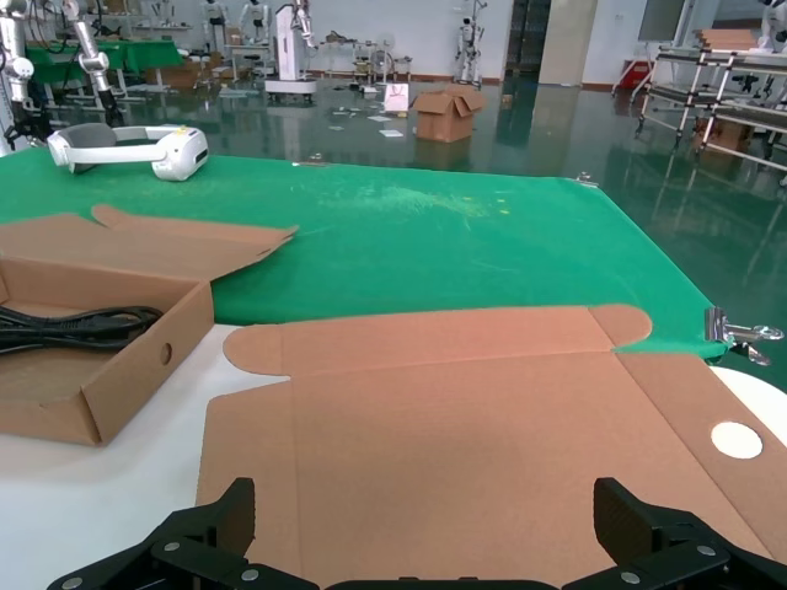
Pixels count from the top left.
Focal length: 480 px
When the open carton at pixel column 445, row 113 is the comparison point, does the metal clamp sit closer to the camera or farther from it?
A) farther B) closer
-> B
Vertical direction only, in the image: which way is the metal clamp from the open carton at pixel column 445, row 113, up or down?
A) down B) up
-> A
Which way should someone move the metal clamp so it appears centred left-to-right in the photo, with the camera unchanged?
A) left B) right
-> A
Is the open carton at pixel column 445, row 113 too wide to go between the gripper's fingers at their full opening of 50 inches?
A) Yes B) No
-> B
